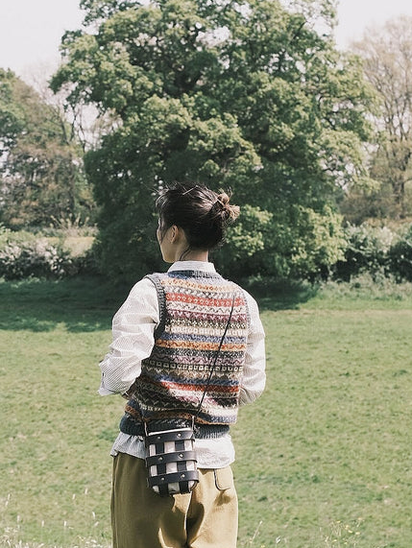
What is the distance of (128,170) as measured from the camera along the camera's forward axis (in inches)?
1042

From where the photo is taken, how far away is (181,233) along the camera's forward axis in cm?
340

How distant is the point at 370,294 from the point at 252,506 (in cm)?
1534

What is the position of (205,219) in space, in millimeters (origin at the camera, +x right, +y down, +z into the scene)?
(-5, -205, 3367)

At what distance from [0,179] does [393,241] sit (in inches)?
1021

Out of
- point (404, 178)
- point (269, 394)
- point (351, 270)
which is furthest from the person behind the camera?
point (404, 178)

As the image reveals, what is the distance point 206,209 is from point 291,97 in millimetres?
22601

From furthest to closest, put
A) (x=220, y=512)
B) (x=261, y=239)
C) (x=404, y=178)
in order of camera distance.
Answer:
(x=404, y=178)
(x=261, y=239)
(x=220, y=512)

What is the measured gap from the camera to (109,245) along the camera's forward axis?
86.9 ft

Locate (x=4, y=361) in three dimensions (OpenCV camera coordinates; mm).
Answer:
(-4775, 2064, 20812)

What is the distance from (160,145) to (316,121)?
14.5ft

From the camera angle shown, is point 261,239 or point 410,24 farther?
point 410,24

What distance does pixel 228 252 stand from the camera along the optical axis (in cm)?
2506

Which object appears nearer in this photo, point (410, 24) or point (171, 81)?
point (171, 81)

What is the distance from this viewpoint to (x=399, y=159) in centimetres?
4209

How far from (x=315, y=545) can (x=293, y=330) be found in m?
12.1

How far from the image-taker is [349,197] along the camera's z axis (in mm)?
41524

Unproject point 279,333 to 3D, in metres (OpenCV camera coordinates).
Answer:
(1.90, 1.54, 22.98)

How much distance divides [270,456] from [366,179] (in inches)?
576

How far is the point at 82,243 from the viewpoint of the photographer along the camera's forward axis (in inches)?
1253

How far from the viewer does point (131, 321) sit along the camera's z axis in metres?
3.13

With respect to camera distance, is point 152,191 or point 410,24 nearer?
point 152,191

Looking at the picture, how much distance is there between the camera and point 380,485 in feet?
46.0
